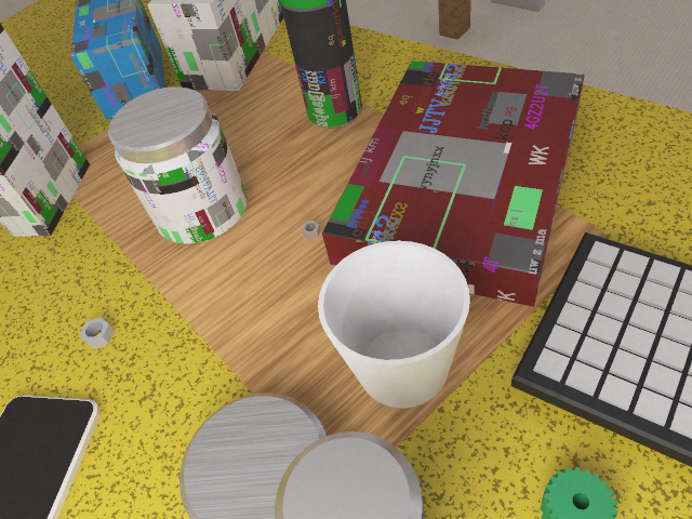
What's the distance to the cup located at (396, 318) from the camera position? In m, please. 0.393 m
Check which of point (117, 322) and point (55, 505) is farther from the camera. Point (117, 322)
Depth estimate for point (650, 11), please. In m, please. 2.158 m
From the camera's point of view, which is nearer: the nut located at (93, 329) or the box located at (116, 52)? The nut
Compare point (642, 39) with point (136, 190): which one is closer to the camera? Point (136, 190)
